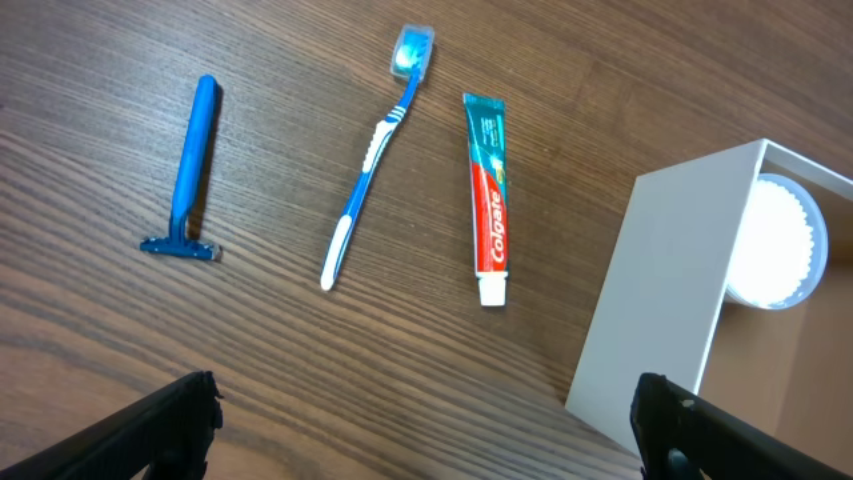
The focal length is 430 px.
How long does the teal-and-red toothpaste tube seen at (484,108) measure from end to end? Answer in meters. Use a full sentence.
The longest visible dimension of the teal-and-red toothpaste tube seen at (484,108) is 0.142 meters.
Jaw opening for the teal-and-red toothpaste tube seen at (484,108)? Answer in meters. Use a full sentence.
The span of the teal-and-red toothpaste tube seen at (484,108) from edge to edge is 0.022 meters.
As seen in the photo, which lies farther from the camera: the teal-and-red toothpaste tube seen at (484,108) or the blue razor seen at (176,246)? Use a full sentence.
Between the blue razor seen at (176,246) and the teal-and-red toothpaste tube seen at (484,108), the one that lies farther from the camera is the teal-and-red toothpaste tube.
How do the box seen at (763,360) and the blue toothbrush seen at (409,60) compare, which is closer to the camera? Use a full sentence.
Of the box seen at (763,360) and the blue toothbrush seen at (409,60), the one in front from the camera's view is the blue toothbrush.
